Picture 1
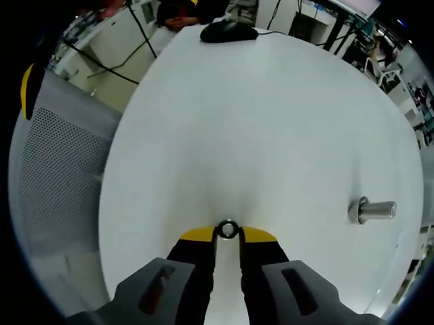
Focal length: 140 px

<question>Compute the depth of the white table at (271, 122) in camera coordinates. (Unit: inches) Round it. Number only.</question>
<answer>6</answer>
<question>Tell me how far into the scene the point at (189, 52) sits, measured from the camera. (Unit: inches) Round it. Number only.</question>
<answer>7</answer>
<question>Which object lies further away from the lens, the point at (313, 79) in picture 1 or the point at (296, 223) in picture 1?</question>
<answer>point at (313, 79) in picture 1</answer>
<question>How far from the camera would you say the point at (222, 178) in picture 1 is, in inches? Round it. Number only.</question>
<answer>5</answer>
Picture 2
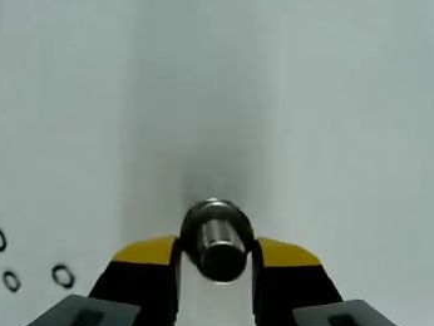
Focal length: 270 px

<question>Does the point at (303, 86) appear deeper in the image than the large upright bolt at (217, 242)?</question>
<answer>yes</answer>
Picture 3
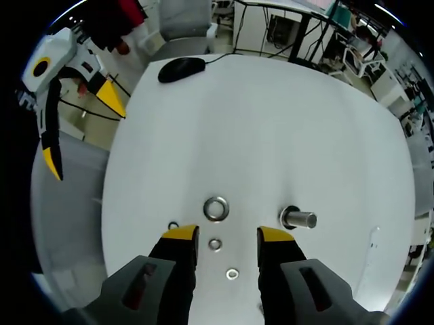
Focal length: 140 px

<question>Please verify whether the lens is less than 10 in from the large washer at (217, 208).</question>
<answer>yes</answer>
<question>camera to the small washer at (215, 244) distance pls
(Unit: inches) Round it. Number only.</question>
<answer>7</answer>
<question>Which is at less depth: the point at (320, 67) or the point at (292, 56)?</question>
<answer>point at (292, 56)</answer>
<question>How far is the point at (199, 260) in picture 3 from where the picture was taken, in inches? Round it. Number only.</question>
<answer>7</answer>
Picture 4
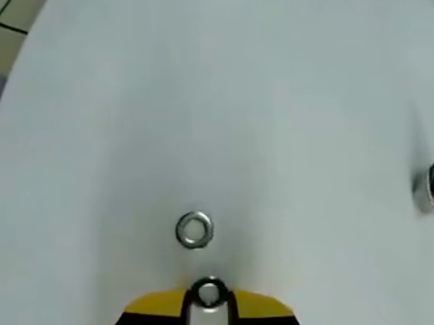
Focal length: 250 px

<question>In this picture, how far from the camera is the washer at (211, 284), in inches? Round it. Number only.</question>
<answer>5</answer>
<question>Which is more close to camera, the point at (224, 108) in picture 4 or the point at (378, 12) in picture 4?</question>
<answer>point at (224, 108) in picture 4</answer>
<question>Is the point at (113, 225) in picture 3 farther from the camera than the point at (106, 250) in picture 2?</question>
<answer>yes</answer>
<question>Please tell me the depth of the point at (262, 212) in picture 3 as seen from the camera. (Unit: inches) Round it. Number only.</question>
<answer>8</answer>
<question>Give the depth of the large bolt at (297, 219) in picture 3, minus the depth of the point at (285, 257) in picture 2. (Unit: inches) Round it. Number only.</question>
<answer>2</answer>
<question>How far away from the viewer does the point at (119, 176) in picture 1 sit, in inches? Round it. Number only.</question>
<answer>5</answer>
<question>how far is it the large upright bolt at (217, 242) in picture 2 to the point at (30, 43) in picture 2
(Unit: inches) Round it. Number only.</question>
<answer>8</answer>
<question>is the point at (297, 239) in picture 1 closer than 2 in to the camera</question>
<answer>no</answer>
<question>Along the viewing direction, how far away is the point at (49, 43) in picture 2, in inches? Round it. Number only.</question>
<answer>6</answer>
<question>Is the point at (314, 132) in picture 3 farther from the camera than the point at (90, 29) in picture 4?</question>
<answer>yes</answer>
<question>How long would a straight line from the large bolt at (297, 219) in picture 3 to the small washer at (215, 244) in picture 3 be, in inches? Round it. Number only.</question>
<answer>5</answer>
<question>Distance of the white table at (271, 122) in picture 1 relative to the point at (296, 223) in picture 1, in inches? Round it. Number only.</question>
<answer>4</answer>
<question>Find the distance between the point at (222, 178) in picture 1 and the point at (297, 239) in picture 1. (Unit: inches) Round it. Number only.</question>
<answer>4</answer>
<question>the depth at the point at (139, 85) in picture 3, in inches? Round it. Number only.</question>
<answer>11</answer>
